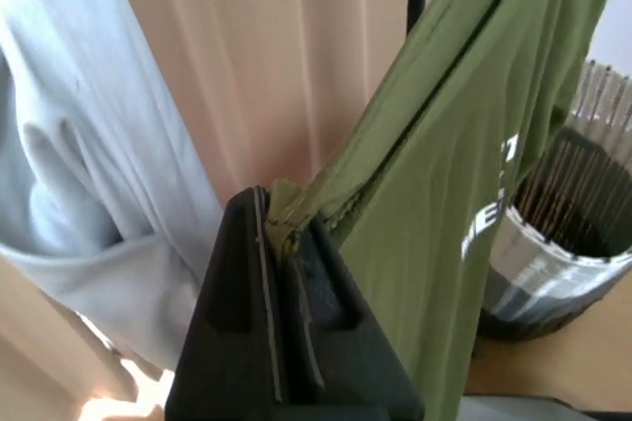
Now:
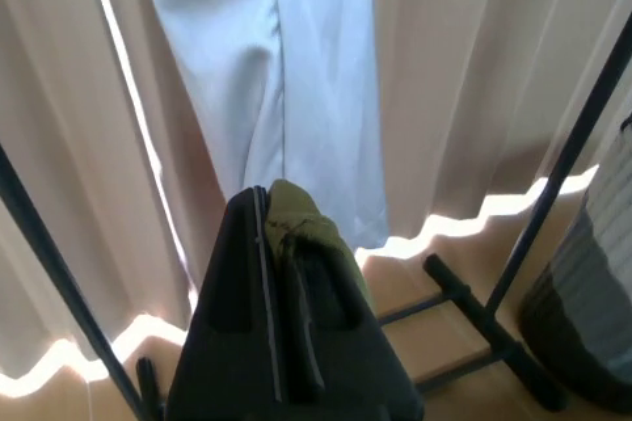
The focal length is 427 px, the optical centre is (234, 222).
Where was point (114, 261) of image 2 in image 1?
[39, 369]
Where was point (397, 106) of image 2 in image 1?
[255, 146]
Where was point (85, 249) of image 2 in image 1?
[4, 373]
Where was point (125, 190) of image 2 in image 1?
[23, 308]
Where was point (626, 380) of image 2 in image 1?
[510, 319]
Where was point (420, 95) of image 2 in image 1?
[272, 130]
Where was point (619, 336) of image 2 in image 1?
[491, 290]
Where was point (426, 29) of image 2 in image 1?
[255, 78]
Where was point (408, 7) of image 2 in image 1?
[230, 67]
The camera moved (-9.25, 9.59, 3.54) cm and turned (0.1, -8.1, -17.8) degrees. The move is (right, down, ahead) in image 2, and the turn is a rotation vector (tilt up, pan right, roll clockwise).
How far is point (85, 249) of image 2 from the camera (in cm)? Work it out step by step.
Same point in image 1: (4, 373)
Lens distortion: small
With the camera's turn undone = (4, 373) rotated by (-0.1, 8.1, 17.8) degrees = (44, 300)
Parallax in y = 300 - 249 = 51 px
Pixels from centre = 300 - 222 = 78 px
Depth = (focal length * move down - pixels from centre * move ahead) / parallax = (427 * 9.59 - 78 * 3.54) / 51 = (4094.93 - 276.12) / 51 = 3818.81 / 51 = 74.9 cm
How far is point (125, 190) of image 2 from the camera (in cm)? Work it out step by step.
Same point in image 1: (23, 308)
Lens distortion: small
With the camera's turn undone = (23, 308) rotated by (-0.1, 8.1, 17.8) degrees = (78, 248)
Parallax in y = 248 - 190 = 58 px
Pixels from centre = 248 - 222 = 26 px
Depth = (focal length * move down - pixels from centre * move ahead) / parallax = (427 * 9.59 - 26 * 3.54) / 58 = (4094.93 - 92.04) / 58 = 4002.89 / 58 = 69.0 cm
